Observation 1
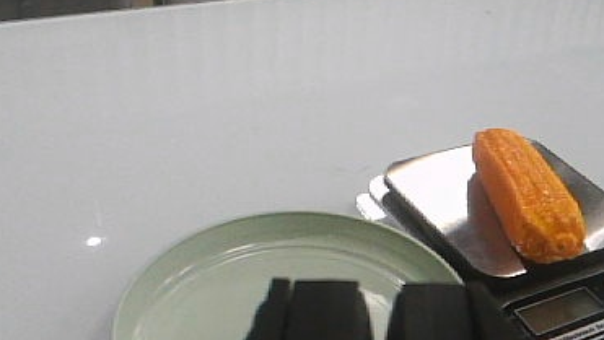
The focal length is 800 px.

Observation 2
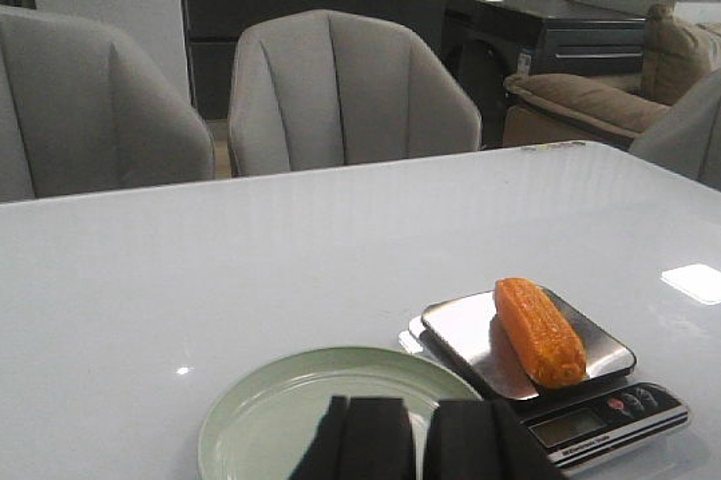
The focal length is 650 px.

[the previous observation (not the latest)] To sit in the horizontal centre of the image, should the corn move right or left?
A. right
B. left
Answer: B
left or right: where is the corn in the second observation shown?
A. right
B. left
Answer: A
